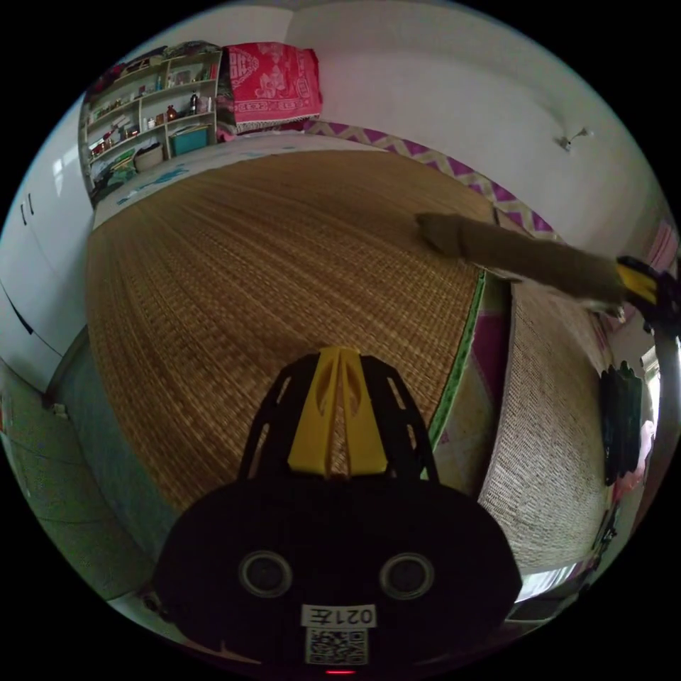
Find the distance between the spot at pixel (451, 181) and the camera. 38.0 inches.
